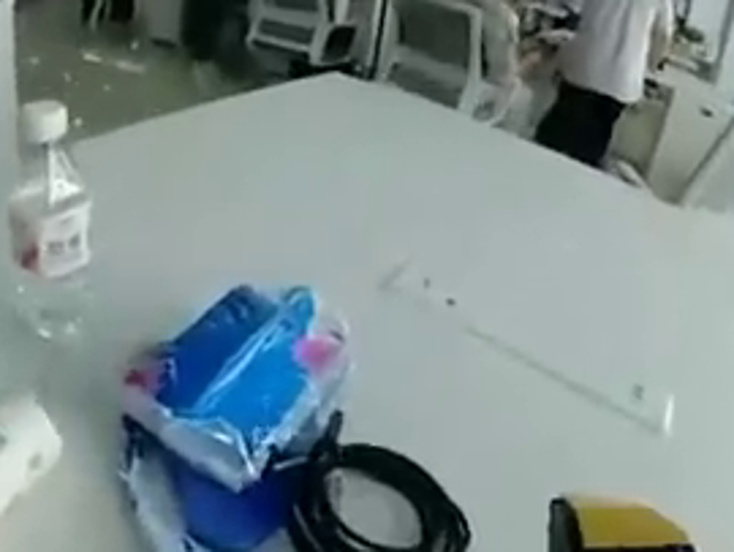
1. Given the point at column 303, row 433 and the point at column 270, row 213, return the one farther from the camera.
The point at column 270, row 213.
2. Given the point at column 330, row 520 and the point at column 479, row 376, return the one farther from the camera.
The point at column 479, row 376.
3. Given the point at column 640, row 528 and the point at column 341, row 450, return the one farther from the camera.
The point at column 341, row 450.
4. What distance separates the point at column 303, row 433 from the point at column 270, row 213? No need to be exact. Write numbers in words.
Three hundred fourteen millimetres.
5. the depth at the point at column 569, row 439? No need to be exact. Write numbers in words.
Four hundred eighteen millimetres.
